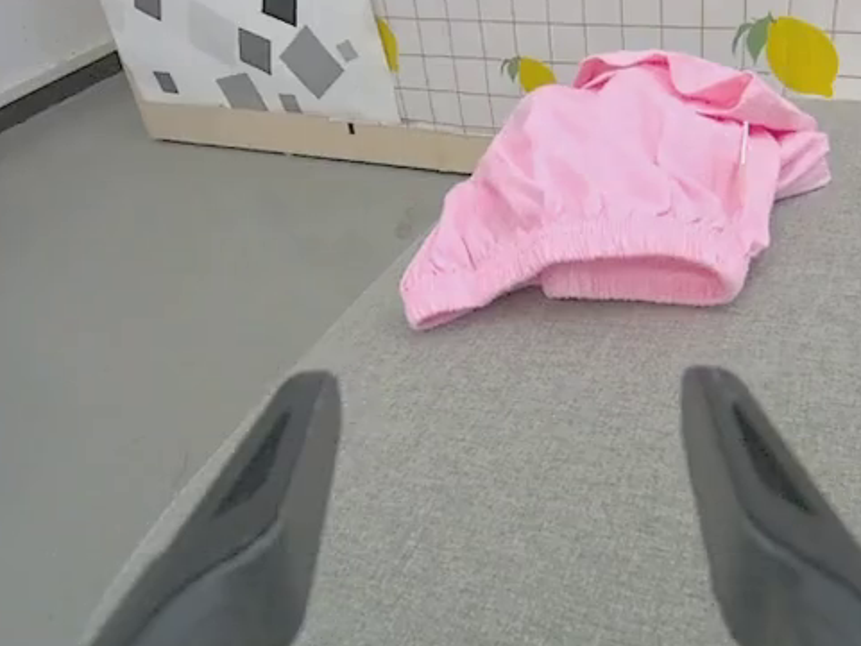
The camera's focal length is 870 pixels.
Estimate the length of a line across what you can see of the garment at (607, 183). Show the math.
Actual size ~ 18.3 cm
Edges: (447, 197), (827, 164)
Size in the image = sqrt((827 - 447)**2 + (197 - 164)**2) = 381 px
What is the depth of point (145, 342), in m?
1.109
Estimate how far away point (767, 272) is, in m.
0.379
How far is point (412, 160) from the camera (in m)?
1.343
